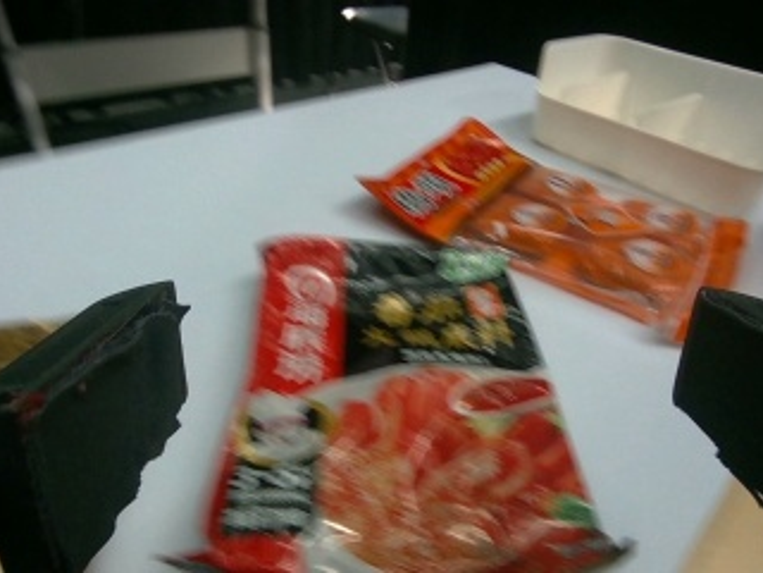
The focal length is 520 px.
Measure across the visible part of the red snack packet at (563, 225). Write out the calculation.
True span ≈ 24.6 cm
Edge pixels: (404, 165), (726, 287)
Span in pixels = √((726 − 404)² + (287 − 165)²) = 344 px
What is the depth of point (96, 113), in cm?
197.2
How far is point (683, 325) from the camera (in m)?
0.296
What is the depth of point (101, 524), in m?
0.065
